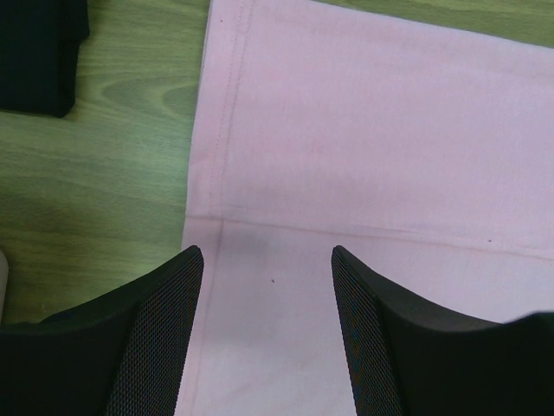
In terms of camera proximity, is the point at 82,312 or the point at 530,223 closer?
the point at 82,312

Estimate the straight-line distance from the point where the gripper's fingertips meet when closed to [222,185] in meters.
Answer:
0.08

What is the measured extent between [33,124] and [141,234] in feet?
0.30

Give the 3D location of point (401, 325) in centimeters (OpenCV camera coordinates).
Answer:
(2.5, 2.3, 6.9)

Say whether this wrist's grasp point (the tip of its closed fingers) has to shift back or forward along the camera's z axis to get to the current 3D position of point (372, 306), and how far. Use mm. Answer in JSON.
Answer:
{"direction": "back", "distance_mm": 60}

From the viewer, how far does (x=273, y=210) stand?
8.51 inches

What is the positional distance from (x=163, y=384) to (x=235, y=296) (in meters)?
0.12

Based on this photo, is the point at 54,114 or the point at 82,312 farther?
the point at 54,114

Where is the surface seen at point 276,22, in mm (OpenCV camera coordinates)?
(-2, -117, 206)

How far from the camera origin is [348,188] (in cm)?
21.9

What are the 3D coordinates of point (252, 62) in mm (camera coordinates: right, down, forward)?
(-17, -92, 207)

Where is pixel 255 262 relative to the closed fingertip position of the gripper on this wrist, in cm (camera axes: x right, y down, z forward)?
(-0.9, 1.5, 6.9)

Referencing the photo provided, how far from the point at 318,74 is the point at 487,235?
0.516ft

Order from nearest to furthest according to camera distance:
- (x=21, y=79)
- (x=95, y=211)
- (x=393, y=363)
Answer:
(x=393, y=363), (x=21, y=79), (x=95, y=211)

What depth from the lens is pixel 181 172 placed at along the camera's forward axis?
21.0 cm

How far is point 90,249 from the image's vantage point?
209 millimetres

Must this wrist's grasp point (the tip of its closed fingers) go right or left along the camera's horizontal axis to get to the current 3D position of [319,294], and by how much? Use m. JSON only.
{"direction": "right", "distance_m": 0.032}

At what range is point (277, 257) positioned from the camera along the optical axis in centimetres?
21.9

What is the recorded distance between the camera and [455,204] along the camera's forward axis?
226mm

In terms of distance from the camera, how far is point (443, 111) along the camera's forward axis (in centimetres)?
21.9

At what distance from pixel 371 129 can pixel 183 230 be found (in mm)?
136

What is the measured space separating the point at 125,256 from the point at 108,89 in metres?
0.10

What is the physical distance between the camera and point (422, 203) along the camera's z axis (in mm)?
223

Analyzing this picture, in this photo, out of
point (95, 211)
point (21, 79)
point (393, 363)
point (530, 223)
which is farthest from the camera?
point (530, 223)

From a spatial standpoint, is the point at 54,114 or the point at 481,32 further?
the point at 481,32

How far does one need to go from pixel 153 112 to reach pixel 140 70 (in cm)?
2.6

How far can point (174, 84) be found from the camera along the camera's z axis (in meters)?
0.21
